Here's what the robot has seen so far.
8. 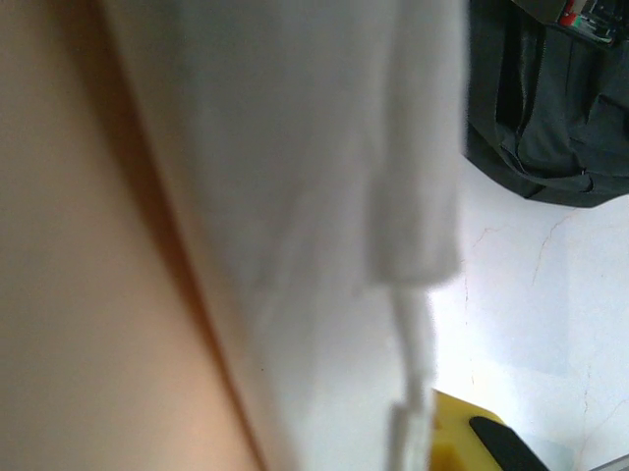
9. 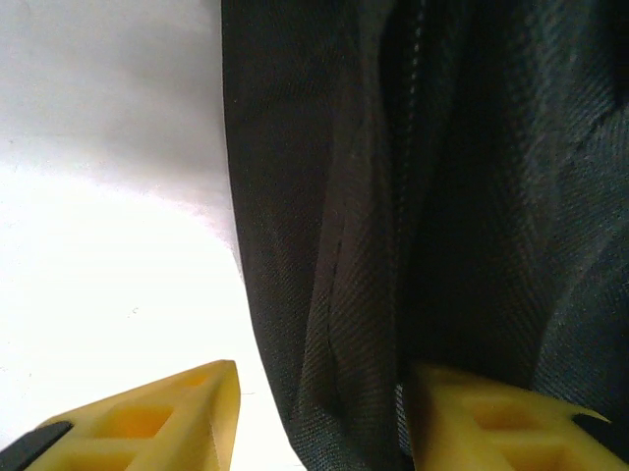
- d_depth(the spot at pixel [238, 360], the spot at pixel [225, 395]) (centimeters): 10
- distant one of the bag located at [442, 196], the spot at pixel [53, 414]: spot at pixel [53, 414]
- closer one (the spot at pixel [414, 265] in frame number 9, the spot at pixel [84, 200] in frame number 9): spot at pixel [414, 265] in frame number 9
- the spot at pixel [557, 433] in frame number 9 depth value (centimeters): 6
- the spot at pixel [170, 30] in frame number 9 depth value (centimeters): 13
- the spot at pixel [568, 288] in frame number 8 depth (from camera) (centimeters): 47
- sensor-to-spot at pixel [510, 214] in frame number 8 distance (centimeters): 41
